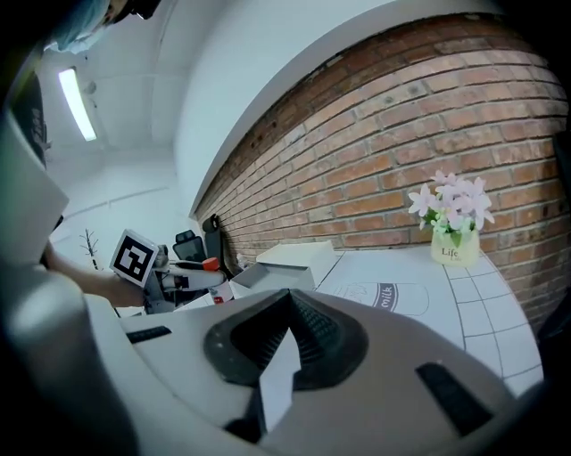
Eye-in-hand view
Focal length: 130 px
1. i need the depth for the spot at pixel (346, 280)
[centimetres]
31.6 cm
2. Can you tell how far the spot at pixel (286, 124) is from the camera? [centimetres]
50.7 cm
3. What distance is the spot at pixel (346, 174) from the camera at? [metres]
0.417 m
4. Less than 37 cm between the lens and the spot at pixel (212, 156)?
no
